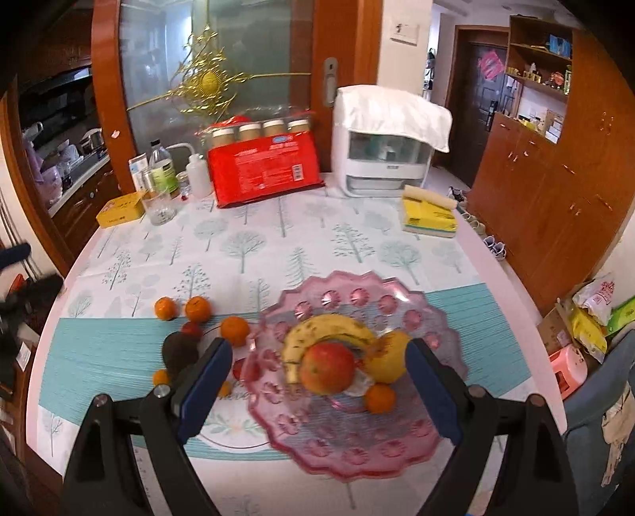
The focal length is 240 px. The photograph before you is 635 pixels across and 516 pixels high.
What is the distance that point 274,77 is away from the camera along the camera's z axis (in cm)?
53.1

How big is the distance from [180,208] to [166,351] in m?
0.476

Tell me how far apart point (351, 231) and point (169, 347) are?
16.70 inches

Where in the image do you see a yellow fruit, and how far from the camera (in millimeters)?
(391, 357), 263 millimeters

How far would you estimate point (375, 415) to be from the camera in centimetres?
27.0

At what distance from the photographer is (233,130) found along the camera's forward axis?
502 millimetres

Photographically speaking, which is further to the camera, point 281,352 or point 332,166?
point 332,166

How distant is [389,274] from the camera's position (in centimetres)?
44.6

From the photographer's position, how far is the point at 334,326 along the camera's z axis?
315 millimetres

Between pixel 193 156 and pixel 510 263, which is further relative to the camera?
pixel 510 263

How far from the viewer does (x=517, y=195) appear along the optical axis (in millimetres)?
1359

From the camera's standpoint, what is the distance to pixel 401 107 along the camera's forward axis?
1.480 ft

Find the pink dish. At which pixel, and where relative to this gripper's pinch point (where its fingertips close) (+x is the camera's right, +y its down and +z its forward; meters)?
(432,317), offset (0.159, 0.026, 0.182)

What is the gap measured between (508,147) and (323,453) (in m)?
2.244

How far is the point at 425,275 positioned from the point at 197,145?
2.186ft

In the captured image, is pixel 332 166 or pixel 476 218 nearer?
pixel 332 166

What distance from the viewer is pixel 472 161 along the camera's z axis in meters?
2.295

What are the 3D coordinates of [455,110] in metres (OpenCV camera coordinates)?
(1.786, -2.119, 2.268)

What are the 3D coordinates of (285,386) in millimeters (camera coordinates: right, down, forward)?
(-40, 137, 270)
